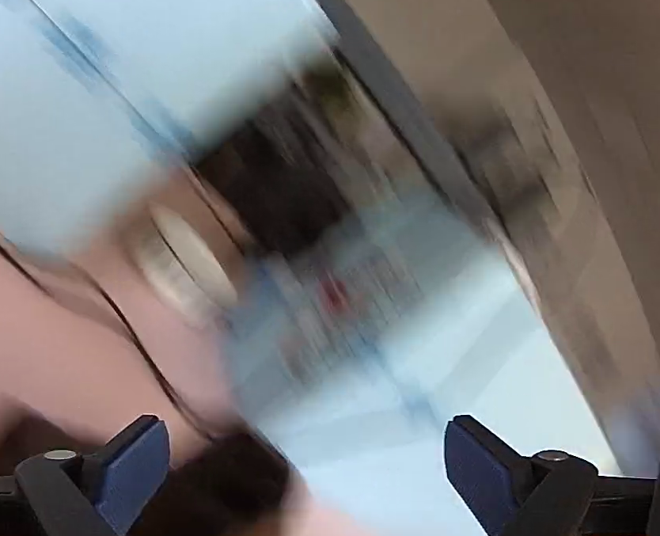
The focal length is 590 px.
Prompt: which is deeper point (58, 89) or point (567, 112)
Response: point (567, 112)

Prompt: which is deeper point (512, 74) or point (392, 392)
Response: point (512, 74)

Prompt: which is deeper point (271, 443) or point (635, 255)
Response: point (635, 255)

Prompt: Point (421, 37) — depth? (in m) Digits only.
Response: 3.72

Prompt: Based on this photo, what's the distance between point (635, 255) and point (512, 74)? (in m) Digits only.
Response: 1.68

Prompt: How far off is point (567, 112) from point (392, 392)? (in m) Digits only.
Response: 3.81

